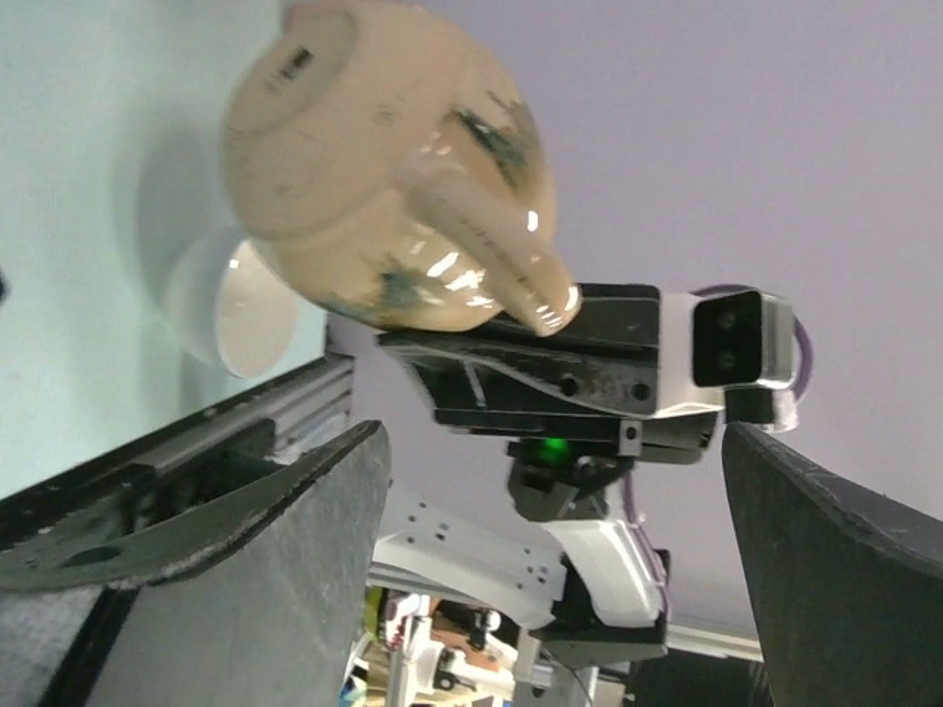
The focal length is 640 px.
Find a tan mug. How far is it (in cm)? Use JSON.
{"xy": [389, 177], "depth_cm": 16.9}
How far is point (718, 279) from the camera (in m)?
0.782
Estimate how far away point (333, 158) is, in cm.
17.1
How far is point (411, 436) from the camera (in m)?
0.877
